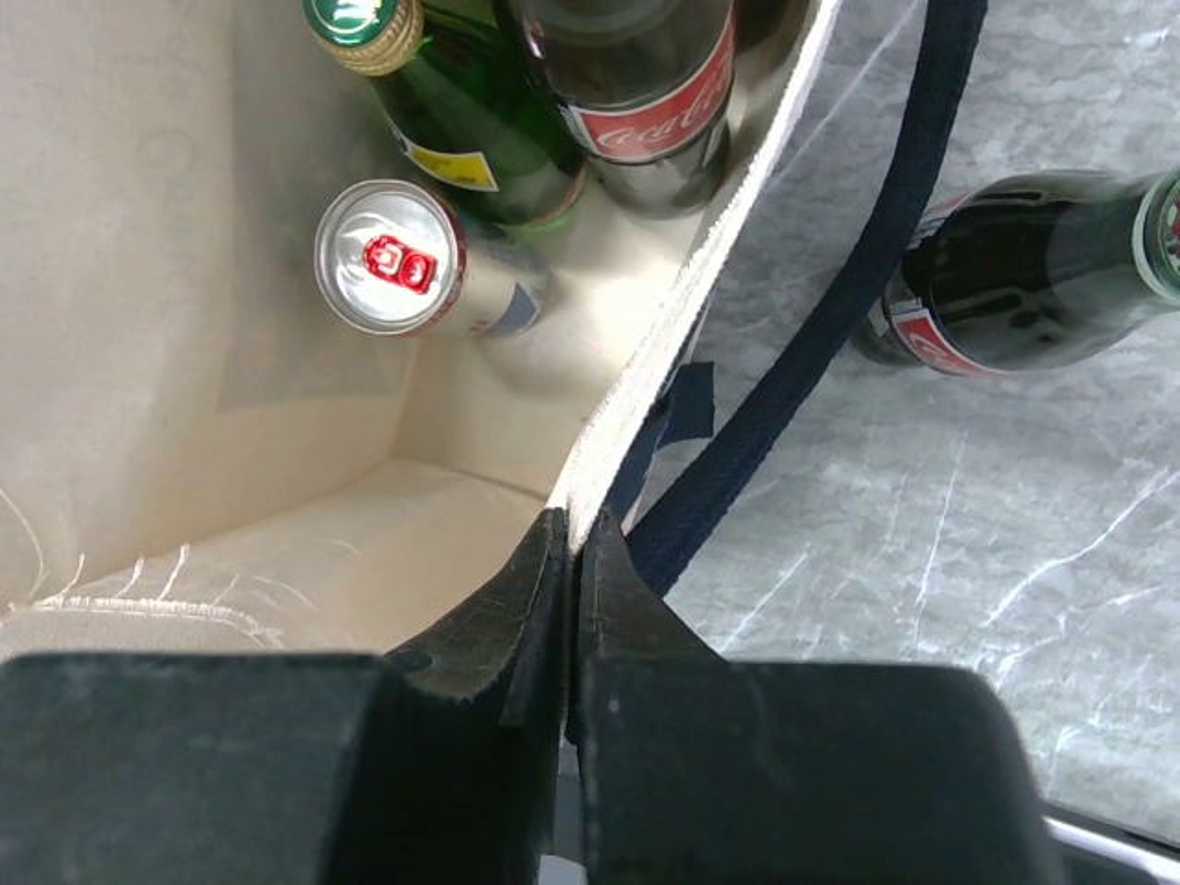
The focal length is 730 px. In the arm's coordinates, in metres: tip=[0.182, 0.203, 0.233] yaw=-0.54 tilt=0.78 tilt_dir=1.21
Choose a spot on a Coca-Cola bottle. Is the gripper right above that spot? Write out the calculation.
Coca-Cola bottle: at (1026, 275)
Spot straight below the gripper: (672, 427)
Offset right in the image ≈ 0.098 m
Offset up in the image ≈ 0.054 m
Image right, in the arm's axes = (cos(yaw), sin(yaw)) = (cos(-0.54), sin(-0.54)) = (0.858, -0.514)
Image up, in the arm's axes = (-sin(yaw), cos(yaw)) = (0.514, 0.858)
Move = offset right · image right + offset up · image up = 0.098 · (0.858, -0.514) + 0.054 · (0.514, 0.858) = (0.112, -0.004) m
Target = tip + move = (0.182, 0.203) + (0.112, -0.004) = (0.294, 0.199) m
Length of the move = √(0.112² + (-0.004)²) = 0.112 m
Lined up (within 0.02 m)? 0.112 ≥ 0.02, so no
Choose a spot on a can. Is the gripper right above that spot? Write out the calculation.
Can: at (402, 266)
Spot straight below the gripper: (672, 427)
Offset right in the image ≈ -0.079 m
Offset up in the image ≈ 0.066 m
Image right, in the arm's axes = (cos(yaw), sin(yaw)) = (cos(-0.54), sin(-0.54)) = (0.858, -0.514)
Image up, in the arm's axes = (-sin(yaw), cos(yaw)) = (0.514, 0.858)
Move = offset right · image right + offset up · image up = -0.079 · (0.858, -0.514) + 0.066 · (0.514, 0.858) = (-0.034, 0.097) m
Target = tip + move = (0.182, 0.203) + (-0.034, 0.097) = (0.148, 0.300) m
Length of the move = √((-0.034)² + 0.097²) = 0.103 m
Lined up (within 0.02 m)? 0.103 ≥ 0.02, so no
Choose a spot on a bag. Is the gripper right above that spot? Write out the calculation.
Bag: at (240, 474)
Spot straight below the gripper: (672, 427)
Offset right in the image ≈ -0.141 m
Offset up in the image ≈ -0.005 m
Image right, in the arm's axes = (cos(yaw), sin(yaw)) = (cos(-0.54), sin(-0.54)) = (0.858, -0.514)
Image up, in the arm's axes = (-sin(yaw), cos(yaw)) = (0.514, 0.858)
Move = offset right · image right + offset up · image up = -0.141 · (0.858, -0.514) + (-0.005) · (0.514, 0.858) = (-0.124, 0.068) m
Target = tip + move = (0.182, 0.203) + (-0.124, 0.068) = (0.058, 0.271) m
Length of the move = √((-0.124)² + 0.068²) = 0.141 m
Lined up (within 0.02 m)? 0.141 ≥ 0.02, so no
